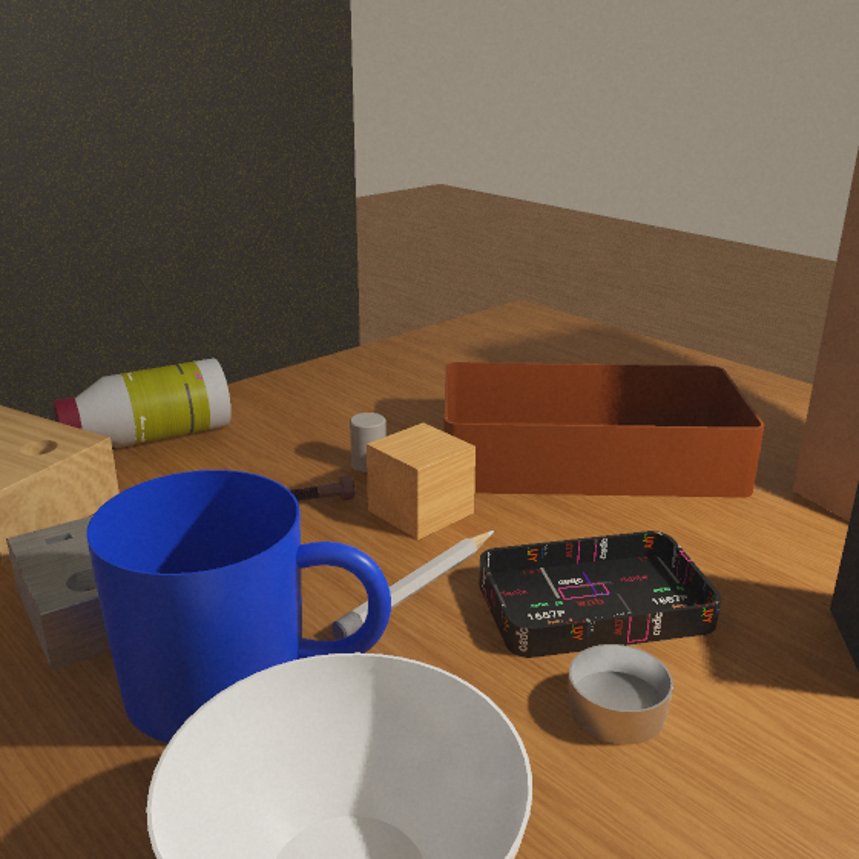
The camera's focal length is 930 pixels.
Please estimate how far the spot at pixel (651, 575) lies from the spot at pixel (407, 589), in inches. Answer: 5.2
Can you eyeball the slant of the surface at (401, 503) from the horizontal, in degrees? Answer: 90
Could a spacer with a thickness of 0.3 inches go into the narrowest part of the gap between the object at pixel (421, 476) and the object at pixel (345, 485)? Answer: yes
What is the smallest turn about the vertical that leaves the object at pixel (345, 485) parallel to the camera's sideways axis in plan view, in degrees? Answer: 18
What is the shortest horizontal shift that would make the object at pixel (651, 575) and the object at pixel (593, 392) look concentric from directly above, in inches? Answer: 6.8
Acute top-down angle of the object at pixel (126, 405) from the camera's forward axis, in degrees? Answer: 61
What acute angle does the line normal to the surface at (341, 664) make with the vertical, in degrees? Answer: 80
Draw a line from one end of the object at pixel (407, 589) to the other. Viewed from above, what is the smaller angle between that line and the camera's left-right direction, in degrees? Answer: 50
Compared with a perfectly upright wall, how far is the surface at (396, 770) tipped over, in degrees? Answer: 43
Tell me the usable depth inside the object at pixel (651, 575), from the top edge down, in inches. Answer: 0.6
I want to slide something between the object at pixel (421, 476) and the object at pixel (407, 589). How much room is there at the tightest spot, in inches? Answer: 1.0
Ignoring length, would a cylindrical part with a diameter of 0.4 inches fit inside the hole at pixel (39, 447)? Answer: yes
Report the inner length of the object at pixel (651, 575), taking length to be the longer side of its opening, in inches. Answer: 4.1
